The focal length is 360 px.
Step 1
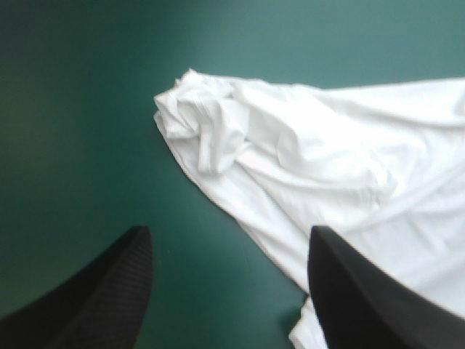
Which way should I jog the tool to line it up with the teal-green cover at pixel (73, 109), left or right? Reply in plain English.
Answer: I'm going with left.
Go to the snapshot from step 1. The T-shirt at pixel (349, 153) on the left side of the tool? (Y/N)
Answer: N
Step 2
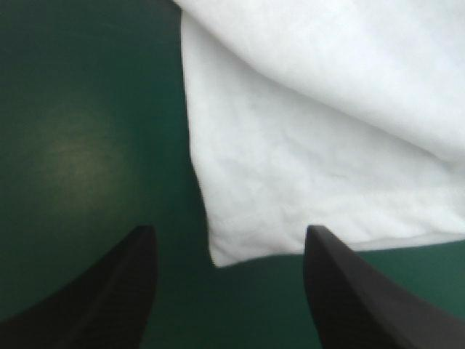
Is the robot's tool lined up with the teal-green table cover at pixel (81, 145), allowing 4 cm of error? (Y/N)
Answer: N
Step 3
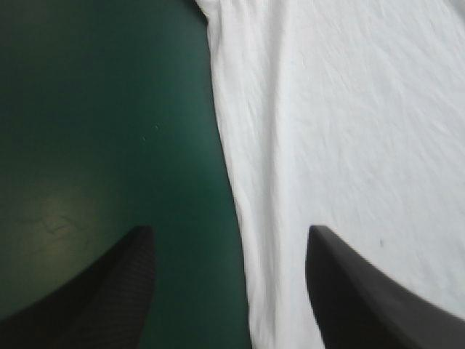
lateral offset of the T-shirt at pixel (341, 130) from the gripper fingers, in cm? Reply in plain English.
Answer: Roughly 8.9 cm right.
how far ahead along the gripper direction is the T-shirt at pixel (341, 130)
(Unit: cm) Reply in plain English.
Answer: 17.3 cm from the fingertips.
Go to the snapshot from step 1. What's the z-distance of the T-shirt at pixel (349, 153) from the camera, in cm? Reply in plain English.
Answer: Around 38.5 cm.
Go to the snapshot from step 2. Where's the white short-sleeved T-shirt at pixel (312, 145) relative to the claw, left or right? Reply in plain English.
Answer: From what I can see, right.
